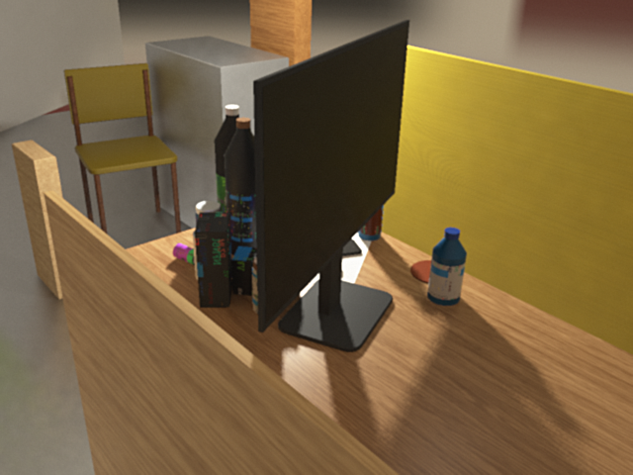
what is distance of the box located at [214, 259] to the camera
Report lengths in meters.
around 1.23 m
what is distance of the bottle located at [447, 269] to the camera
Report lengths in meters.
around 1.27 m
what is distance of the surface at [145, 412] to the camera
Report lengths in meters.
around 1.21 m
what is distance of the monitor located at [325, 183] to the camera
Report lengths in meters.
around 1.06 m
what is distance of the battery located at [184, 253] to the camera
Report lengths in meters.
around 1.42 m
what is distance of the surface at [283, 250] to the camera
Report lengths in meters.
around 0.96 m
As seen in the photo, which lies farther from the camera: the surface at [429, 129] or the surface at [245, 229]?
the surface at [429, 129]
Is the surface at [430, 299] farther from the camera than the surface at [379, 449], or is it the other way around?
the surface at [430, 299]
